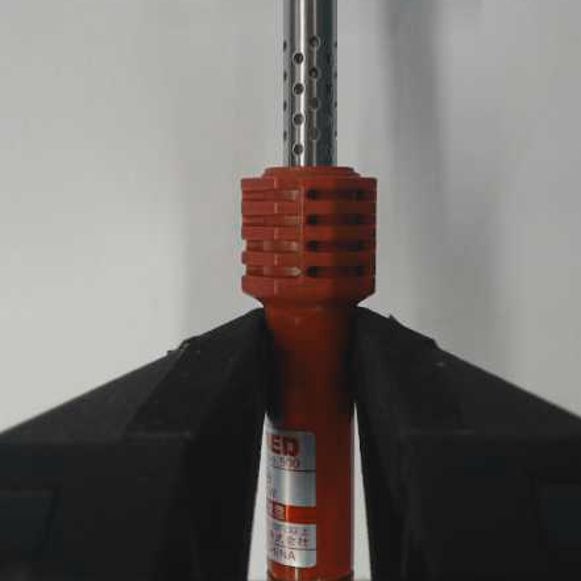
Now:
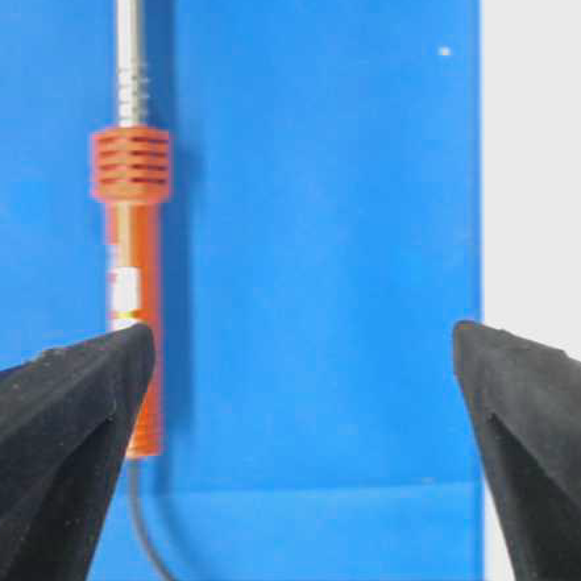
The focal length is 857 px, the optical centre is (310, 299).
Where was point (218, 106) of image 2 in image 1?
out of view
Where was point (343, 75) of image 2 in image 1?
out of view
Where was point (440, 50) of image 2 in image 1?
out of view
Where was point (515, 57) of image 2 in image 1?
out of view
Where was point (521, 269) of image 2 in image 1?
out of view
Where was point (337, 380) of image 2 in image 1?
out of view
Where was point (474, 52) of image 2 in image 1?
out of view
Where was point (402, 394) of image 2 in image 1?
out of view
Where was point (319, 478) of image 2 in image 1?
out of view
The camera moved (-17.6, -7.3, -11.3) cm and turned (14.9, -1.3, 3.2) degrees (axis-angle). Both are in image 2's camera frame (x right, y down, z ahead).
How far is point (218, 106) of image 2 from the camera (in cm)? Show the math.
Same point in image 1: out of view, so can't triangulate
Depth ≈ 29.9 cm
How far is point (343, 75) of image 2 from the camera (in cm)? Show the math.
Same point in image 1: out of view, so can't triangulate
Depth ≈ 30.2 cm
